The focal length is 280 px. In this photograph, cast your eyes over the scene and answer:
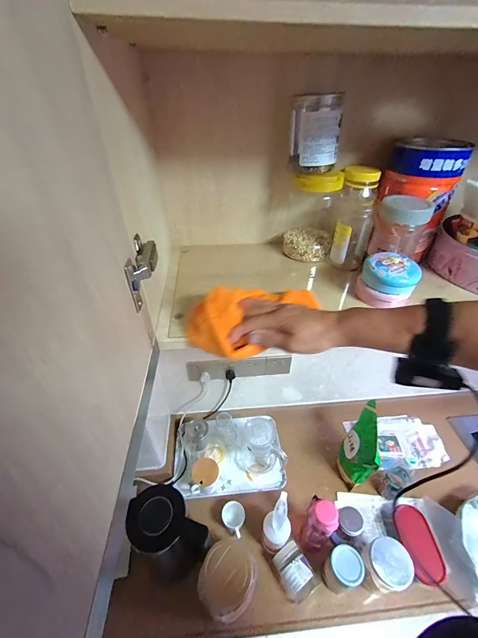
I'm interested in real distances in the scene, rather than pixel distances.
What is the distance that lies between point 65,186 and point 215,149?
16.92 inches

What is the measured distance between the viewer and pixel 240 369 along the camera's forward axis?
0.97 metres

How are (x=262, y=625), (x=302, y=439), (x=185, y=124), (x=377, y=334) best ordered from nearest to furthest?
(x=377, y=334) → (x=185, y=124) → (x=262, y=625) → (x=302, y=439)

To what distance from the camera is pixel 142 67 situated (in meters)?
0.44

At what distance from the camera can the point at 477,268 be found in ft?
1.59

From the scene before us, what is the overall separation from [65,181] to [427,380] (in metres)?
0.40

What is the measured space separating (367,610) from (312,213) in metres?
1.03

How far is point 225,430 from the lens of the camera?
1.07 metres

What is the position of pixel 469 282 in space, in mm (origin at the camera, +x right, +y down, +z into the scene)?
(412, -65, 506)

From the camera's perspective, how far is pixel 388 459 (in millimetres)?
1009

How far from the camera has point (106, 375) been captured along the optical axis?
0.23m

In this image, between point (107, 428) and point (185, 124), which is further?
point (185, 124)

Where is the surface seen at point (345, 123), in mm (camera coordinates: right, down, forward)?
(204, -376, 546)

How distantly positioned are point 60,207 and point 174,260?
0.41 metres

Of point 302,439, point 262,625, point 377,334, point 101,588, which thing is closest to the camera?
point 101,588

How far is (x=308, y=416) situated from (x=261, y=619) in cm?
60.8

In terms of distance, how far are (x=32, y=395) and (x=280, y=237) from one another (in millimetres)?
570

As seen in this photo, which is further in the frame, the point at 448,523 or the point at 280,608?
the point at 448,523

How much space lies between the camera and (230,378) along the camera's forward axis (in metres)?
0.98

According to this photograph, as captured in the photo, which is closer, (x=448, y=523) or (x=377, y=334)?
(x=377, y=334)

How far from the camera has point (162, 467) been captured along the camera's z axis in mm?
932

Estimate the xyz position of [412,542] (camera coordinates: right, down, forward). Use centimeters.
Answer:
(49.8, 64.1, 81.5)

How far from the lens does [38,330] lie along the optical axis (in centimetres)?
14.8
